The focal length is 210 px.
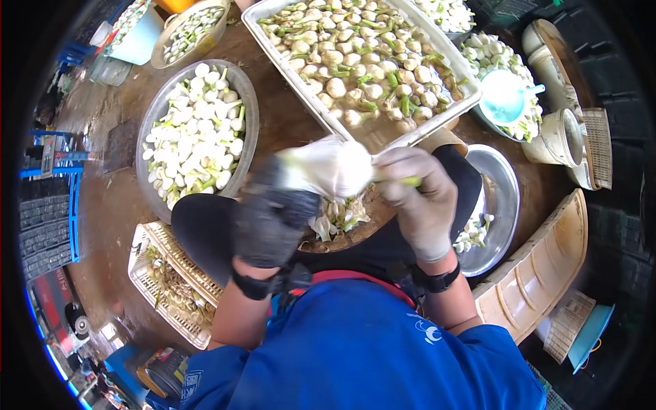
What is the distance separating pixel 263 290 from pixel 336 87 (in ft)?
1.664

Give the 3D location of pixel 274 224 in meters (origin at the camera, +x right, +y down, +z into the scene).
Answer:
(-0.063, 0.012, 0.198)

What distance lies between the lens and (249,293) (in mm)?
234

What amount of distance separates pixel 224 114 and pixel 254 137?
17.0cm

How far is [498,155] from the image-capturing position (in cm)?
68.7

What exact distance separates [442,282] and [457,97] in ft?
1.908

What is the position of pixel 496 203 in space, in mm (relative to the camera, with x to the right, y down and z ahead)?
(802, -44, 846)

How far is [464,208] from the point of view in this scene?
1.357ft

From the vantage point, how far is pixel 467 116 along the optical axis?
2.539ft

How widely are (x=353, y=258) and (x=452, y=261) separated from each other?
227mm

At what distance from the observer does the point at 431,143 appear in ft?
2.066

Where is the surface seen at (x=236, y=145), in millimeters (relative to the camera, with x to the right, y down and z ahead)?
(-360, -233, 645)

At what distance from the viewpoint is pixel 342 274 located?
14.76 inches

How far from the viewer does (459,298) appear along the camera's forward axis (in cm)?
26.7

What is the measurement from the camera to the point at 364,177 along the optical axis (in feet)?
0.640

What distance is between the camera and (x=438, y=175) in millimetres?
190
